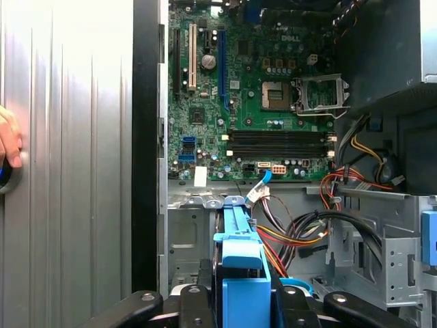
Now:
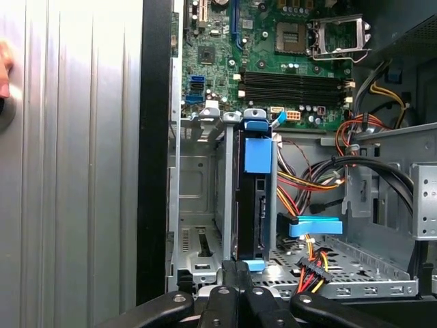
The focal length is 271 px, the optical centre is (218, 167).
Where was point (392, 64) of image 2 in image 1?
[372, 116]
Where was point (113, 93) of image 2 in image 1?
[111, 153]
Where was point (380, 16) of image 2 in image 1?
[357, 75]
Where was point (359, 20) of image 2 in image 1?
[338, 79]
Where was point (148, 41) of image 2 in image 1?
[137, 148]
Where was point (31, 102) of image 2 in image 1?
[36, 162]
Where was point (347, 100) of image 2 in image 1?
[329, 153]
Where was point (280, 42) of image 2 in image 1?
[266, 99]
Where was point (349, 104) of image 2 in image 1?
[332, 157]
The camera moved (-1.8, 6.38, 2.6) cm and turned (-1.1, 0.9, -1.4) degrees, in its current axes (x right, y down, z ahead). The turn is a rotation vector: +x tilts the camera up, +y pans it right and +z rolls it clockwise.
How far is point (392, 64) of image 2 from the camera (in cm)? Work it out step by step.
Match in image 1: (372, 116)
Lens distortion: small
With the camera's turn undone = (372, 116) rotated by (1.1, -0.9, 1.4) degrees = (368, 115)
Disparity in y = 115 − 64 = 51 px
Pixels from centre = 115 − 167 = -52 px
Depth = (focal length × move down − pixels from centre × move ahead) ÷ disparity = (271 × 6.38 − (-52) × 2.6) ÷ 51 = (1728.98 − (-135.2)) ÷ 51 = 1864.18 ÷ 51 = 36.6 cm
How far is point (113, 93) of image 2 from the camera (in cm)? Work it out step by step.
Match in image 1: (111, 153)
Lens distortion: small
With the camera's turn undone = (111, 153) rotated by (1.1, -0.9, 1.4) degrees = (106, 145)
Disparity in y = 145 − 93 = 52 px
Pixels from centre = 145 − 167 = -22 px
Depth = (focal length × move down − pixels from centre × move ahead) ÷ disparity = (271 × 6.38 − (-22) × 2.6) ÷ 52 = (1728.98 − (-57.2)) ÷ 52 = 1786.18 ÷ 52 = 34.3 cm
